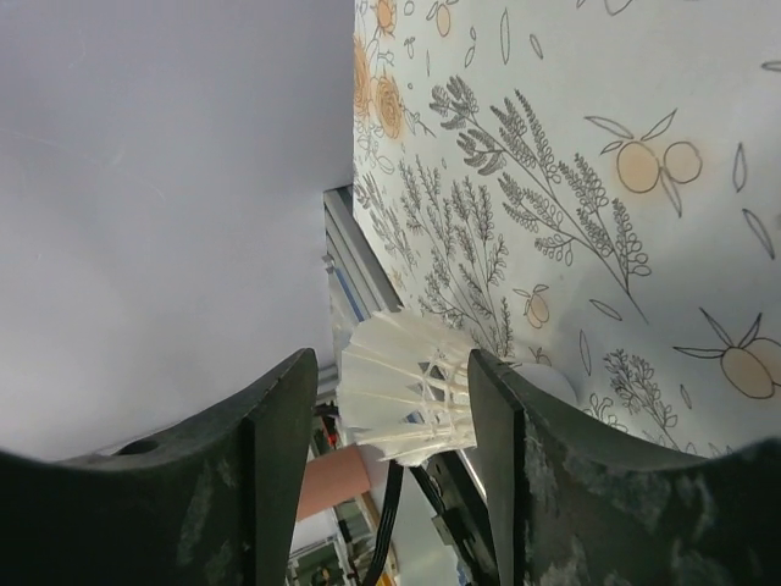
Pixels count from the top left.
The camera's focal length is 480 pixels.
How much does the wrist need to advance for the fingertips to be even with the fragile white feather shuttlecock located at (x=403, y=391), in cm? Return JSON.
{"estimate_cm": 0.6}
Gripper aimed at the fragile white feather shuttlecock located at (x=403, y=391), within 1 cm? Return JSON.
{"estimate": false}
